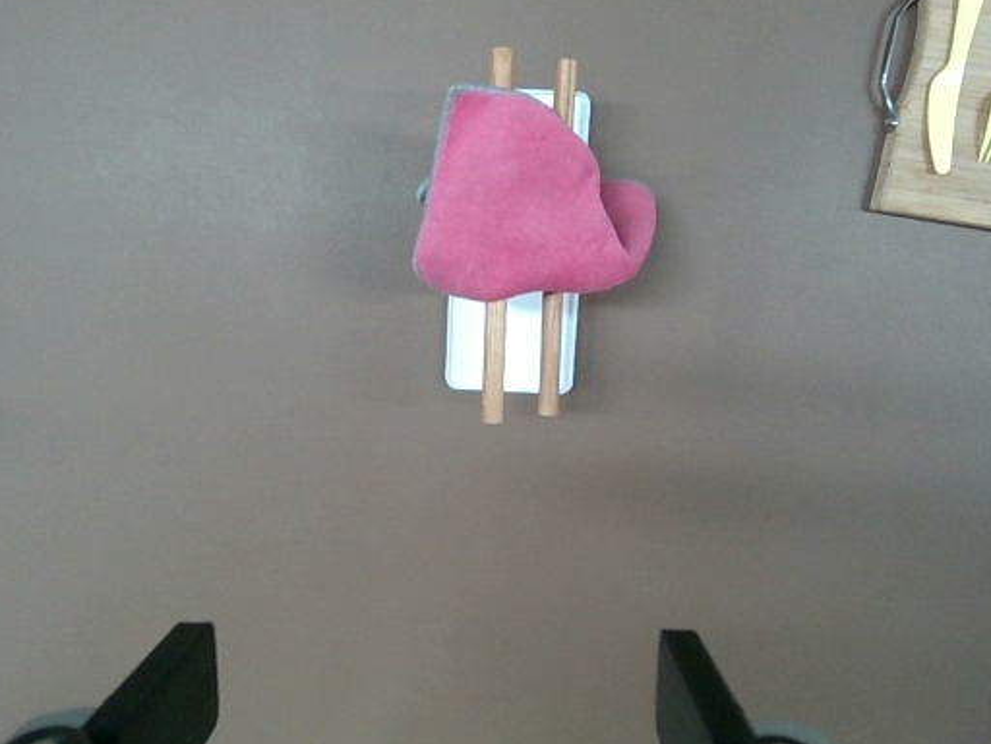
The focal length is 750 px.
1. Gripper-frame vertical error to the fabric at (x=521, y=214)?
It's 14.4cm up.
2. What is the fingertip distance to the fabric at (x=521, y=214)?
Close to 35.7cm.
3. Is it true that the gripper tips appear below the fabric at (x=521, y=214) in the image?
Yes.
